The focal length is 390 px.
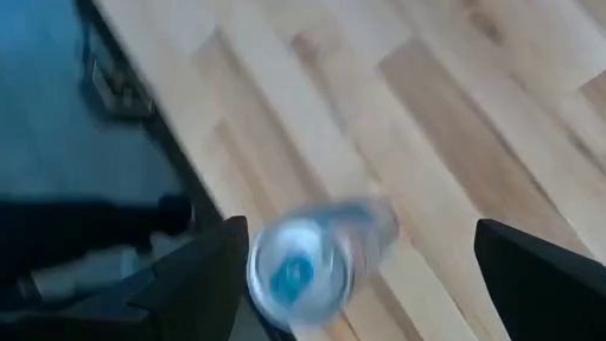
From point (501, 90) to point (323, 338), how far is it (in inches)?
9.25

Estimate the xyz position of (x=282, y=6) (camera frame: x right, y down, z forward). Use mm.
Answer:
(-17, -138, 325)

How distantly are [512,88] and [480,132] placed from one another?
3.7cm

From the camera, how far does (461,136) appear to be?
0.27m

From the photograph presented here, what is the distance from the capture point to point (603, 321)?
0.195 ft

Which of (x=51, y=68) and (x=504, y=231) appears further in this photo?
(x=51, y=68)

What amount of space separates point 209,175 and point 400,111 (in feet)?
0.59

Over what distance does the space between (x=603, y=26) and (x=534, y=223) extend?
0.452ft

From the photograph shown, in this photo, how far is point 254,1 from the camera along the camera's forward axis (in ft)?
1.10

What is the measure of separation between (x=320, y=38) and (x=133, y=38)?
0.20 metres

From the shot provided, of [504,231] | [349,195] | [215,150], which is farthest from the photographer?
[215,150]

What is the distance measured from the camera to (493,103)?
261 millimetres

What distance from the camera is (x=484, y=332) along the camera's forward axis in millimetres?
266

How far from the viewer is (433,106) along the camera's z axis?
27.8 centimetres

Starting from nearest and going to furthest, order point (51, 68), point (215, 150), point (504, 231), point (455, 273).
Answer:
point (504, 231) → point (455, 273) → point (215, 150) → point (51, 68)

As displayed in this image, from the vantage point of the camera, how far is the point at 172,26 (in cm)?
37.0

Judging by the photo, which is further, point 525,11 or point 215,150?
point 215,150

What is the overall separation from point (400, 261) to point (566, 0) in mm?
216

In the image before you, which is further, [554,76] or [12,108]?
[12,108]

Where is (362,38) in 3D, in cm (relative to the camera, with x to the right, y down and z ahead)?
(4.7, -10.3, 29.8)

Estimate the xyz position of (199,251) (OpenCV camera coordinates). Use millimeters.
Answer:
(-21, 17, 83)

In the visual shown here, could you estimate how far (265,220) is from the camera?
1.096ft

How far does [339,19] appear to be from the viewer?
0.30 metres
